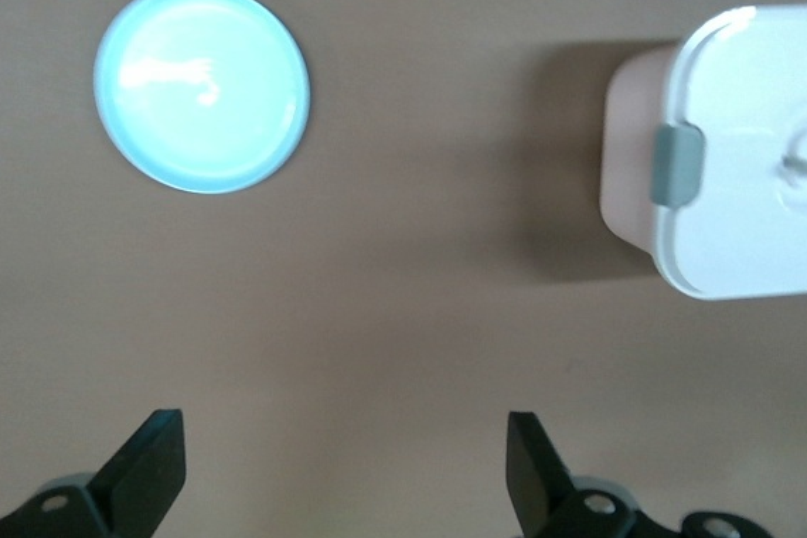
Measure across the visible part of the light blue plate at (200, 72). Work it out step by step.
True size: about 19.0 cm
Edges: (104, 39), (299, 137)
Size in pixels = sqrt((299 - 104)^2 + (137 - 39)^2) = 218 px
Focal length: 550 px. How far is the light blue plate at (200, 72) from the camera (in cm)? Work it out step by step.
Distance = focal length * true size / size in pixels = 550 * 19.0 / 218 = 47.9 cm
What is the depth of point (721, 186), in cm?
44.3
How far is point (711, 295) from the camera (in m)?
0.467
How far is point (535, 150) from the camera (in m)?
0.576
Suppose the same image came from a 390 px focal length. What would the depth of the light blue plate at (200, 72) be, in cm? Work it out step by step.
Distance = focal length * true size / size in pixels = 390 * 19.0 / 218 = 34.0 cm
